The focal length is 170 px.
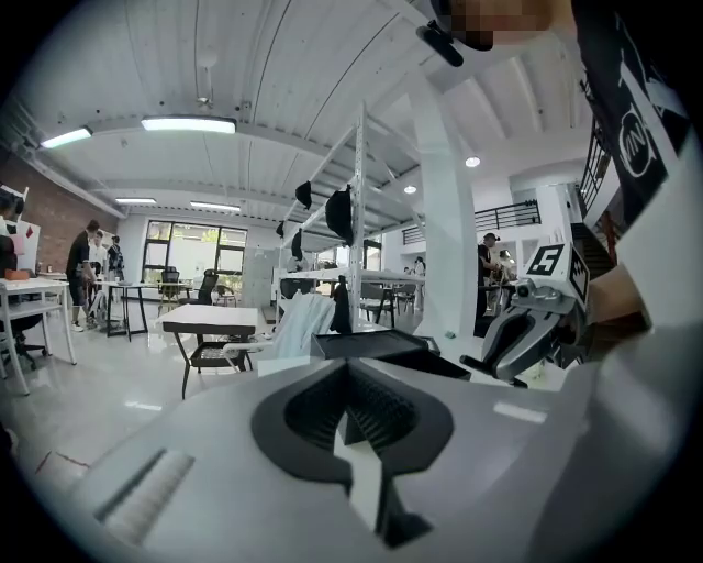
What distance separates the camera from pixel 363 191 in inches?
26.60

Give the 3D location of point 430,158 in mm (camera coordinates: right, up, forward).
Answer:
(513, 745, 838)

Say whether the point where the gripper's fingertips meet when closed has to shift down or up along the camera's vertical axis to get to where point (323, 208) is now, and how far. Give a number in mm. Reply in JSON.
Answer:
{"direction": "up", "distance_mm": 518}

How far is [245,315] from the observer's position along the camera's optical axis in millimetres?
1250

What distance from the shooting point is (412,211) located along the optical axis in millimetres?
895

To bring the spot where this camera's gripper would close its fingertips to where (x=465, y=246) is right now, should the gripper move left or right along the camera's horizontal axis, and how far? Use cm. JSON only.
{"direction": "right", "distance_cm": 57.4}

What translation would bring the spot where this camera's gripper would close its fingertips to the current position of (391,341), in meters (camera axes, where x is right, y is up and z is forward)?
(0.100, -0.103, 0.276)

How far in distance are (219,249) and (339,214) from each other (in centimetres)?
516.9

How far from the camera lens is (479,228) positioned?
17.226 ft

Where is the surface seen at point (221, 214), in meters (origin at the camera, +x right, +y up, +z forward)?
(-3.819, 1.913, 4.112)

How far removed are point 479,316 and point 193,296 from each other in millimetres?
4920

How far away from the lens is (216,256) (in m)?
4.130

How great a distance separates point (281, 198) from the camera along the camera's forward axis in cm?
376.0

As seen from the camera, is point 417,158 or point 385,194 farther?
point 417,158

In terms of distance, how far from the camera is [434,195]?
0.828m

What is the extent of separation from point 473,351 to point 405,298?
4.549m

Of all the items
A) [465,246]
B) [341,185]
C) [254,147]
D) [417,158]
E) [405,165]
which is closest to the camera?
[465,246]

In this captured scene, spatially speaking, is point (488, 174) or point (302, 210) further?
point (488, 174)

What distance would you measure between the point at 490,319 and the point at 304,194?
1855mm

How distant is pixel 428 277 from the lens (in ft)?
2.786

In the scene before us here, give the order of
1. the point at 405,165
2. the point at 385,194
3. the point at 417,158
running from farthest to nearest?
the point at 405,165
the point at 417,158
the point at 385,194

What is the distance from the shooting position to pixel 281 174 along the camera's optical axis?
9.294ft

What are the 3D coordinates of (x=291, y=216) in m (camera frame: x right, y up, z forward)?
(-0.812, 0.901, 2.247)

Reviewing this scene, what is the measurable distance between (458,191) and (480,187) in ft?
22.061

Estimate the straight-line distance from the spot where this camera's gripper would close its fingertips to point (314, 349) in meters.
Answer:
0.265

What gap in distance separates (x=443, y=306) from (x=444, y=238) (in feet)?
1.158
